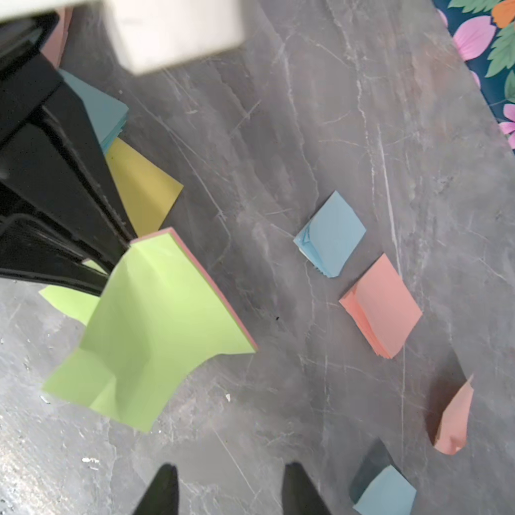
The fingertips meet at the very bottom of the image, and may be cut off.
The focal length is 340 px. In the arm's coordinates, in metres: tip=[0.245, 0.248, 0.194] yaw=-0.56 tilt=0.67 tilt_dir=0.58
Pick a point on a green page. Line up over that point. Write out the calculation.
Green page: pixel (164, 321)
Spot straight below the gripper: (150, 392)
Error right in the image ≈ -0.011 m (measured in the arm's xy plane; from this camera angle, the point appears right of the landing spot)
Error up in the image ≈ 0.045 m
Image right, in the arm's axes = (cos(yaw), sin(yaw)) = (cos(-0.56), sin(-0.56)) = (0.847, -0.531)
Image up, in the arm's axes = (-sin(yaw), cos(yaw)) = (0.531, 0.847)
Move = error right · image right + error up · image up = -0.011 · (0.847, -0.531) + 0.045 · (0.531, 0.847) = (0.015, 0.044) m
Target = tip + move = (0.245, 0.248) + (0.015, 0.044) = (0.260, 0.292) m
Length of the move = √(0.015² + 0.044²) = 0.046 m
Lined up already (within 0.02 m)? 0.046 ≥ 0.02, so no
